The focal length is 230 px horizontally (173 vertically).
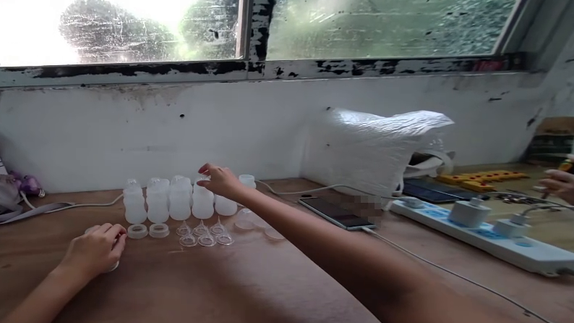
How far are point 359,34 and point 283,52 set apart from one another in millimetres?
254

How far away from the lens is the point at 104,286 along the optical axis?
0.254m

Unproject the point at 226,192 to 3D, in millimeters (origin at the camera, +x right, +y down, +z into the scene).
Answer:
(-93, 71, 401)

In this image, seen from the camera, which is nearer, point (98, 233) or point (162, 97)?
point (98, 233)

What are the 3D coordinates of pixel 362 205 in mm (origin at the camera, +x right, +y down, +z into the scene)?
(146, 131, 655)

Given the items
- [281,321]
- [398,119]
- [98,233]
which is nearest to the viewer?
[98,233]

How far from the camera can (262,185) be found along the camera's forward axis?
30.79 inches

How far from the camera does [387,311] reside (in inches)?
10.50

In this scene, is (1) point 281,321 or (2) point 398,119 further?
(2) point 398,119

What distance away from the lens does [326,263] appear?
311 millimetres

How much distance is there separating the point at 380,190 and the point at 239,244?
400 millimetres

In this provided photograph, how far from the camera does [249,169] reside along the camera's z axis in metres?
0.824

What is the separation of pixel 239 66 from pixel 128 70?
325 millimetres

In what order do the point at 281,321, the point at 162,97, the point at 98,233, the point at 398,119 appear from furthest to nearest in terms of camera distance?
the point at 398,119
the point at 162,97
the point at 281,321
the point at 98,233

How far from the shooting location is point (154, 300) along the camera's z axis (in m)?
0.268

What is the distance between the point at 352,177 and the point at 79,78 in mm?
830

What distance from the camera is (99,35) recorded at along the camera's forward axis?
0.481 metres

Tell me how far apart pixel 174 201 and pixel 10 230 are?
1.311ft

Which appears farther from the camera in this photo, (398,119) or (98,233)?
(398,119)

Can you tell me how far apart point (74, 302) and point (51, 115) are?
0.591m

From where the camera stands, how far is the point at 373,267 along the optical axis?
27.8 centimetres

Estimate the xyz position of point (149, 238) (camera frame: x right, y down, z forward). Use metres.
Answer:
(-0.254, 0.211, 0.402)

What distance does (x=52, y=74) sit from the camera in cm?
42.7
